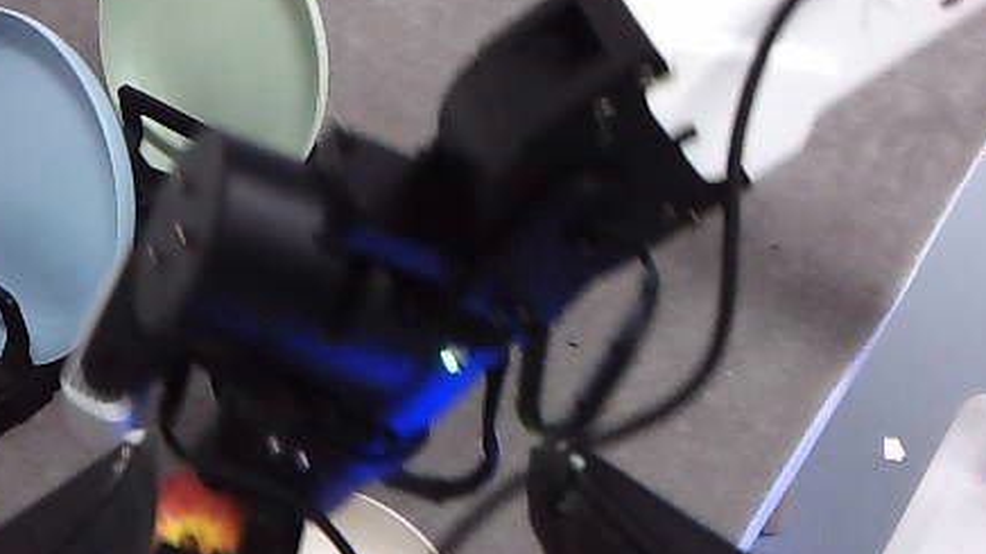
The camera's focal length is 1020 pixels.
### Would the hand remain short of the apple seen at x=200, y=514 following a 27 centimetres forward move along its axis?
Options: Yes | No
No

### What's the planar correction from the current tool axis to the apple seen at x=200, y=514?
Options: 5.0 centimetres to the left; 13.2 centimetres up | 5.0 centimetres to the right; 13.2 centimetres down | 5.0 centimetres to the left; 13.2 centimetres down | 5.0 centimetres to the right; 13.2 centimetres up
5.0 centimetres to the left; 13.2 centimetres down

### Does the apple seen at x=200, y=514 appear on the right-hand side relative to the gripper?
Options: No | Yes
No

